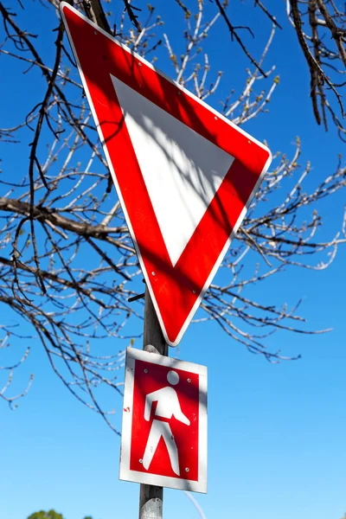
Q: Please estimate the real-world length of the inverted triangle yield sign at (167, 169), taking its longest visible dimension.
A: 0.88 m.
